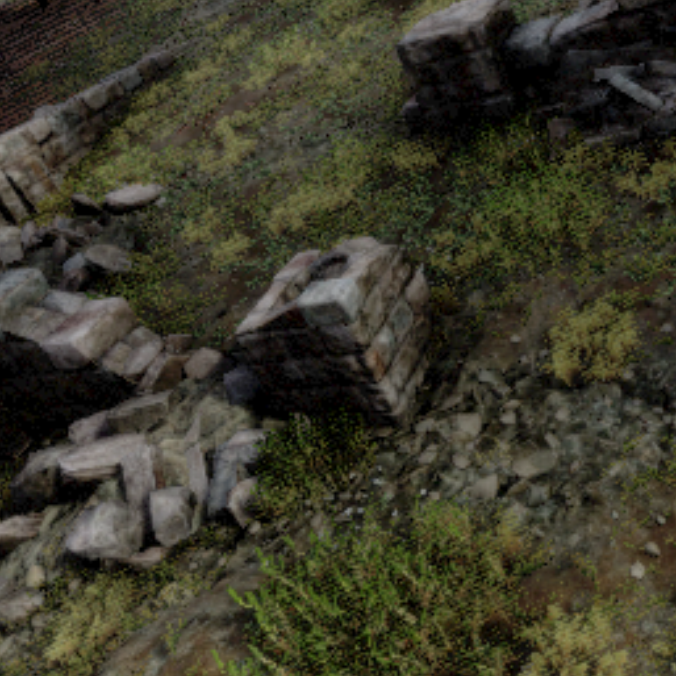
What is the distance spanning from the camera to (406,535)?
6387 millimetres

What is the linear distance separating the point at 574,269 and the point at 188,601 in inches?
180

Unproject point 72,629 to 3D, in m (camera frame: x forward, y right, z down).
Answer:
(7.46, -1.97, 2.16)

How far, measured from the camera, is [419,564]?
6120 mm

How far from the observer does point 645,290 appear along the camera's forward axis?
7717mm

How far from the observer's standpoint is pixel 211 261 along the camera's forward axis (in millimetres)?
12047

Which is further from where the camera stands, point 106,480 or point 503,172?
point 503,172

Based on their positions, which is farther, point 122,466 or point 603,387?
point 122,466

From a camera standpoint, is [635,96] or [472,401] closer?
[472,401]

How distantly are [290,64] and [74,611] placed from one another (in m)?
12.0

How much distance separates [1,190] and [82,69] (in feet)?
26.7

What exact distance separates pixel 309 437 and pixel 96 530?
197cm

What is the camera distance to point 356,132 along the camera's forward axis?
12043 mm

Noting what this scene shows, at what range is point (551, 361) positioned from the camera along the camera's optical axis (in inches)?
302

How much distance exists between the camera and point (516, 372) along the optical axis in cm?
780

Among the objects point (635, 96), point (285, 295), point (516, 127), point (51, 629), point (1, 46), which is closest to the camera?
point (51, 629)

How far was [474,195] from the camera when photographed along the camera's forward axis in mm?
10295

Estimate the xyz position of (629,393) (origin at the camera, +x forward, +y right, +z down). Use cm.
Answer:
(701, 249, 45)

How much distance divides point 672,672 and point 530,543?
1.18 m

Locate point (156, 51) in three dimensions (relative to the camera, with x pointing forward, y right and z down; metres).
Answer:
(21.66, -4.59, -7.46)

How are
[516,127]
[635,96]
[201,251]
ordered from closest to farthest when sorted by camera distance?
1. [635,96]
2. [516,127]
3. [201,251]

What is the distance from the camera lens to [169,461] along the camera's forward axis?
28.0ft

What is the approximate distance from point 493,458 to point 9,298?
596 centimetres
